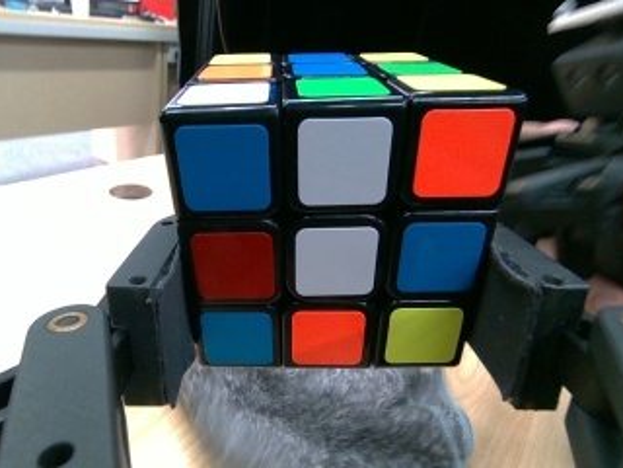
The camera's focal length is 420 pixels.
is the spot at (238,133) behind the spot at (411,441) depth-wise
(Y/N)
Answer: N
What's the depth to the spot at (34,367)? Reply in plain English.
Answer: From the lens, the spot at (34,367) is about 5.6 cm away.
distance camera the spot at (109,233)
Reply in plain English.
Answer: The camera depth at the spot at (109,233) is 38.6 cm.
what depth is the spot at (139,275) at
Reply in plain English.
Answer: The estimated depth of the spot at (139,275) from the camera is 7.3 cm.
